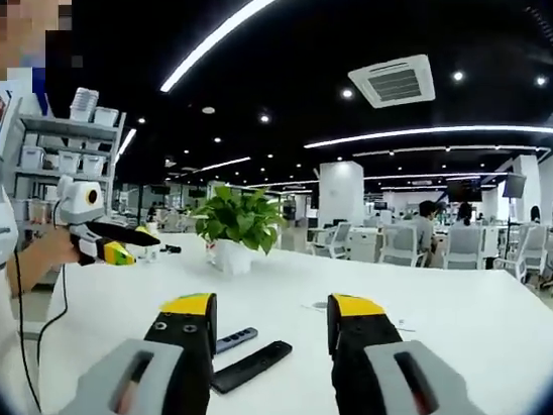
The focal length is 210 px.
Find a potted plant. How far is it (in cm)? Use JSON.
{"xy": [239, 225], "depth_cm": 66.8}
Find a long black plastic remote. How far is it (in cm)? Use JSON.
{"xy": [247, 368], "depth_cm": 22.8}
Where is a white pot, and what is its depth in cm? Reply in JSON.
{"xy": [230, 256], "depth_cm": 76.3}
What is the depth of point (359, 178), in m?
5.290
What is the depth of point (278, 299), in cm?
53.6
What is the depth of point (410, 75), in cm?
162.2
